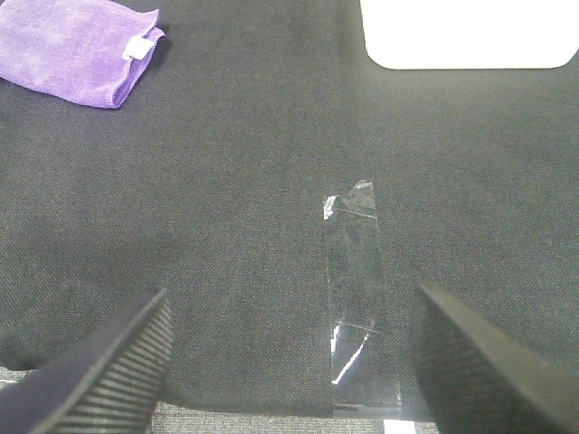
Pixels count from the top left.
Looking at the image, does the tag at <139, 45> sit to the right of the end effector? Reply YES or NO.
NO.

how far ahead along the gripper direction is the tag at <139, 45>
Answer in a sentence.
Only counting the approach direction, the tag at <139, 45> is forward of the fingertip plane by 40.3 cm.

